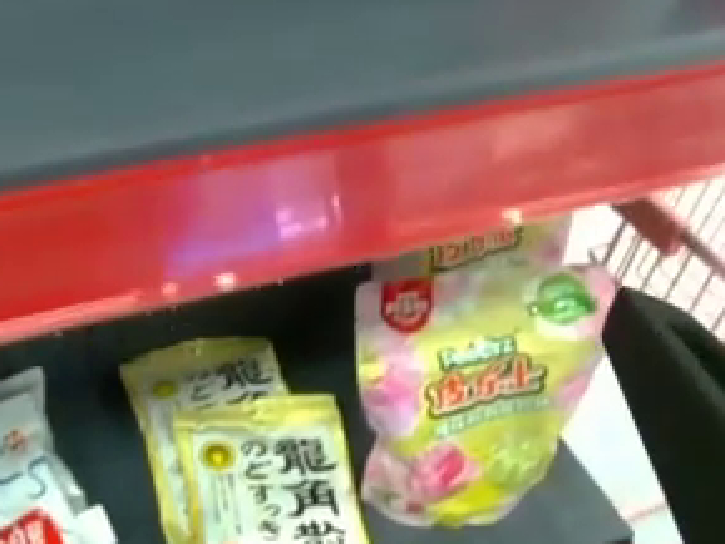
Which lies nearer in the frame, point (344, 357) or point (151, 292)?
point (151, 292)

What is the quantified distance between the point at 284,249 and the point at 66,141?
7.0cm

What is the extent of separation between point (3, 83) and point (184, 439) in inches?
16.06

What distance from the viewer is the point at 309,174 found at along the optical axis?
0.247 m

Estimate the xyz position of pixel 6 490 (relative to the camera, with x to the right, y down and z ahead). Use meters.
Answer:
(-0.246, 0.151, 0.535)

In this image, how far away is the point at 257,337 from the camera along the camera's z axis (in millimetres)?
724

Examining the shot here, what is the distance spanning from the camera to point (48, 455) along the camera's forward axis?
1.867 ft

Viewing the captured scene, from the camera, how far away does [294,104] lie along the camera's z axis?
0.252 m

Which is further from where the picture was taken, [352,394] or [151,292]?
[352,394]

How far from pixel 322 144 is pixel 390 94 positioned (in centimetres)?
2.9

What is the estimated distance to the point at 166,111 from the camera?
0.245m

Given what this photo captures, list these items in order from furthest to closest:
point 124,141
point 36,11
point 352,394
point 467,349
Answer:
point 352,394, point 467,349, point 36,11, point 124,141

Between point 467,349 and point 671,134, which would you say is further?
point 467,349

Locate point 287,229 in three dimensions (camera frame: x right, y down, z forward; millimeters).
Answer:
(-23, -12, 248)

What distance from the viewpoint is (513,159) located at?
0.275m

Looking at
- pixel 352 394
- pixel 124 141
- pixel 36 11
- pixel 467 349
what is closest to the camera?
pixel 124 141

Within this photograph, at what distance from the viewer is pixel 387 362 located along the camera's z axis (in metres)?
0.538

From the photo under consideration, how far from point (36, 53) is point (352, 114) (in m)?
0.108

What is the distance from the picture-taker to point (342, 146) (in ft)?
0.817

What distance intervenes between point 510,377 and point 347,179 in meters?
0.340

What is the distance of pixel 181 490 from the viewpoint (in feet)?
1.948

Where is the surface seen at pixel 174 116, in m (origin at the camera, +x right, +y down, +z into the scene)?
(-0.056, -0.045, 0.243)

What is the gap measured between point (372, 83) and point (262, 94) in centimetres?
3.4
